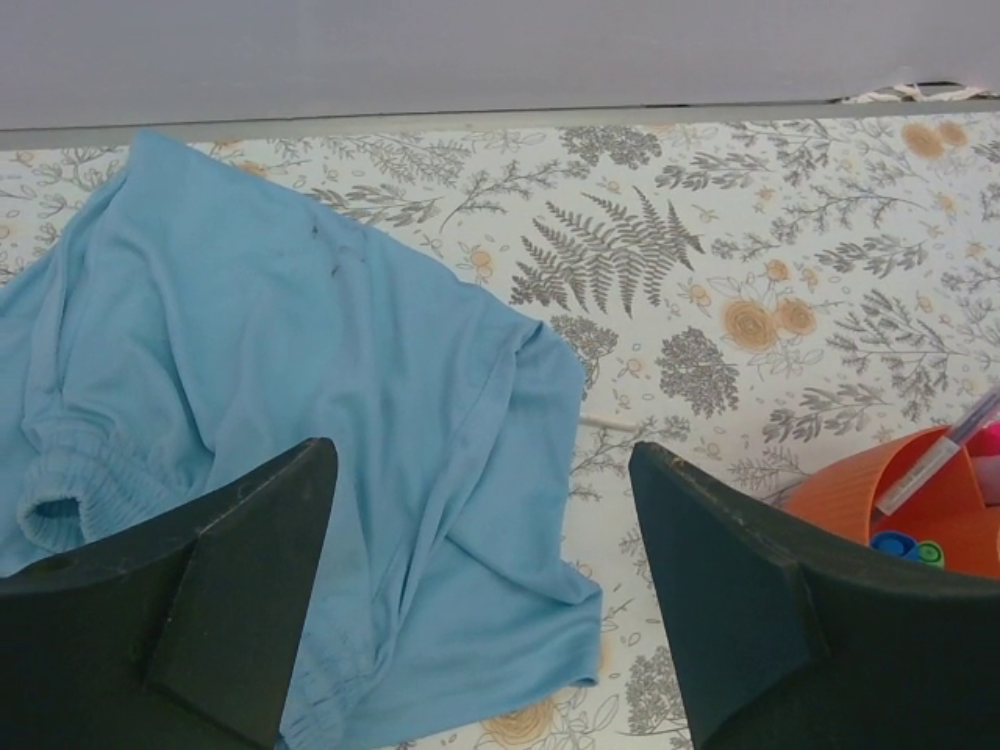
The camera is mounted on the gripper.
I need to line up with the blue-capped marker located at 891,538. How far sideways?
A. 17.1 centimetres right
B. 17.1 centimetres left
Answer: A.
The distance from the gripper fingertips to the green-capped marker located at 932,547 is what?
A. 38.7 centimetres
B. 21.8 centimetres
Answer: B.
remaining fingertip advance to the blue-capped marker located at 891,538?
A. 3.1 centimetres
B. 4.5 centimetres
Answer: A.
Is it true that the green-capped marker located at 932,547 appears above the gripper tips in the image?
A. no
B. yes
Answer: A.
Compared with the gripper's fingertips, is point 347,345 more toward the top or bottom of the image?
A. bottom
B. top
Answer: B.
